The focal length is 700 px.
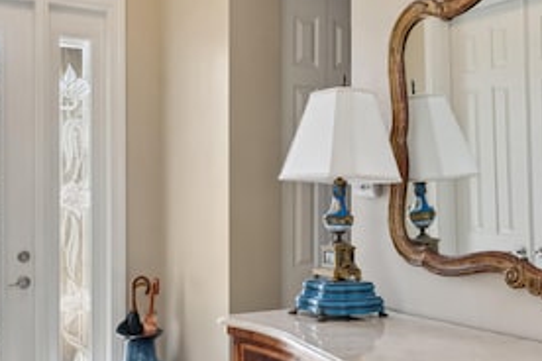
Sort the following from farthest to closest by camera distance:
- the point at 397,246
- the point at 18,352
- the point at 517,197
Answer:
1. the point at 18,352
2. the point at 397,246
3. the point at 517,197

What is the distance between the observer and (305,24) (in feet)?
11.3

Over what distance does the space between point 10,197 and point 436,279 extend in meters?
2.26

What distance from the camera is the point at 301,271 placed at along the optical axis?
11.0 feet

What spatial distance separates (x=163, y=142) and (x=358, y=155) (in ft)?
6.42

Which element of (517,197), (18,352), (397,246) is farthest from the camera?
(18,352)

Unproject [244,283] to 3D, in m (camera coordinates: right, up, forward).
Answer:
(-0.12, -0.46, 3.16)

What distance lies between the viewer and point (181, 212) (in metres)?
3.59

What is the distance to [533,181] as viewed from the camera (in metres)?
1.80

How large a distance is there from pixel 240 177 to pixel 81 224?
0.99 meters

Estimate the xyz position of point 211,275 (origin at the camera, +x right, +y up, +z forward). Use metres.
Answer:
(-0.28, -0.45, 3.29)

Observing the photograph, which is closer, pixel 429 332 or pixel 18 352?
pixel 429 332

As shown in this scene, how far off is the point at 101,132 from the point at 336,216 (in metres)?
1.90

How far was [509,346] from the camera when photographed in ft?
5.53

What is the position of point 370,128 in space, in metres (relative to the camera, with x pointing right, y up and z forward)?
(0.29, 0.15, 2.07)

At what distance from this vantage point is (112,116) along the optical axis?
3.68m

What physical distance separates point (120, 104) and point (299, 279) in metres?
1.30

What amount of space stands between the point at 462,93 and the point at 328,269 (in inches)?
26.3

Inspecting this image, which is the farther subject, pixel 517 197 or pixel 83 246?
pixel 83 246

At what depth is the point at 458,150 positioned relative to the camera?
2.04 m

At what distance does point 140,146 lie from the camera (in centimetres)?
375

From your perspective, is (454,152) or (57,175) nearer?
(454,152)

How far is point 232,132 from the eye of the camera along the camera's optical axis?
3.16 m
